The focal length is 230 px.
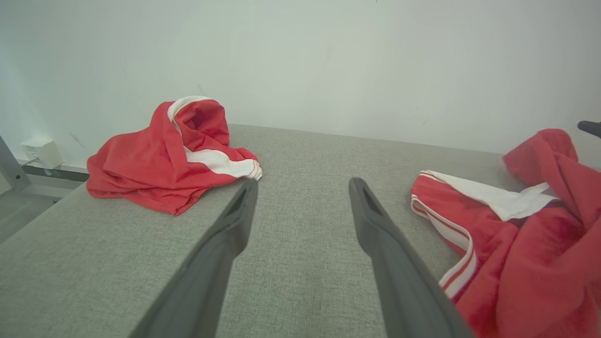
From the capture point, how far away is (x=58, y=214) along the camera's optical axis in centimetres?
24.5

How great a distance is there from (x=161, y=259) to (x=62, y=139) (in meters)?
0.857

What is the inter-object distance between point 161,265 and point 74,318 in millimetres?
66

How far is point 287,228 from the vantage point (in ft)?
0.756

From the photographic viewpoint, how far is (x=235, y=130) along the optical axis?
0.436m

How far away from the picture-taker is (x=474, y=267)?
184 millimetres

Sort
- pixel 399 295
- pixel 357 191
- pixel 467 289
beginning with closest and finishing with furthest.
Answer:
pixel 399 295, pixel 357 191, pixel 467 289

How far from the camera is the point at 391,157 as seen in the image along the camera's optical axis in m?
0.369

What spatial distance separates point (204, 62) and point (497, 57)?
26.78 inches

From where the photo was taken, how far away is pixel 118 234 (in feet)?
0.727

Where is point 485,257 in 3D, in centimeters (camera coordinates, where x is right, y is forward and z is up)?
(16.2, 19.5, -6.8)

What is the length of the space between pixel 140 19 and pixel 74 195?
18.73 inches

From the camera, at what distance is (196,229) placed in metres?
0.227

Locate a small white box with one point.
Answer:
[42, 152]

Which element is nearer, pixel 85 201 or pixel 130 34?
pixel 85 201

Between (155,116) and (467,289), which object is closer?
(467,289)

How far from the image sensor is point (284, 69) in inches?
21.47

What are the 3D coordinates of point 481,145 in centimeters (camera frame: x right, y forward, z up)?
(47.9, 59.4, 9.0)
